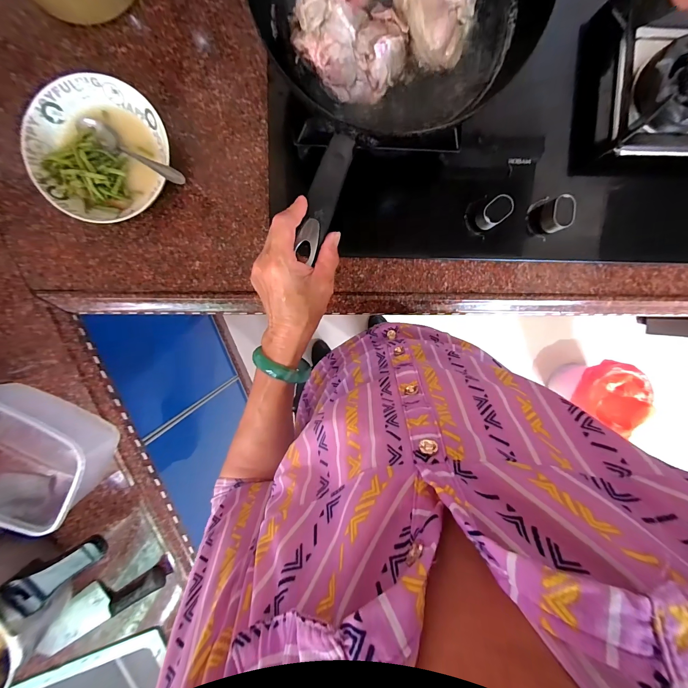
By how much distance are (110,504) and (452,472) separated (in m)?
0.573

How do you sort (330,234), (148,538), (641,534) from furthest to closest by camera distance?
(148,538)
(330,234)
(641,534)

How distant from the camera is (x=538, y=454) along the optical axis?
0.190m

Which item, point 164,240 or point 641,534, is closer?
point 641,534

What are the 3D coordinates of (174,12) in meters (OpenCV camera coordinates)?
(-0.238, -0.466, 0.430)

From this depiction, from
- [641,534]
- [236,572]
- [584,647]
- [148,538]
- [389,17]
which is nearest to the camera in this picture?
[584,647]

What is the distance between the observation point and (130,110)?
16.98 inches

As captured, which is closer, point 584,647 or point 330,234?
point 584,647

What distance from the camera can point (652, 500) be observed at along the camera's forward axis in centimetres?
15.9

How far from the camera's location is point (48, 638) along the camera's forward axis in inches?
19.93

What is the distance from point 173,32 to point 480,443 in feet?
2.121

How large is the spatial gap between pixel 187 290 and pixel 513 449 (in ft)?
1.562

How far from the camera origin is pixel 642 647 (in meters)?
0.104

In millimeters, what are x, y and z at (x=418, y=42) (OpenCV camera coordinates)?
(83, -337, 343)

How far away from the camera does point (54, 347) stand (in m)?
0.480

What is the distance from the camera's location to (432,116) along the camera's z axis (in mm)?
383

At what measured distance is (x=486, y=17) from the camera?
1.218ft

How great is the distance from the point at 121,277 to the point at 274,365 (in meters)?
0.341

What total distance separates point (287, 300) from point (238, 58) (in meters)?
0.425

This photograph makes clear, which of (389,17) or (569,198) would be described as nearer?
(389,17)

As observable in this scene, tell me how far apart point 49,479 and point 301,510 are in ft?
1.781

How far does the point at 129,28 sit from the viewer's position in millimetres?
431

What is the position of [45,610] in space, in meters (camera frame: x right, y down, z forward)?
(-0.422, 0.377, 0.432)
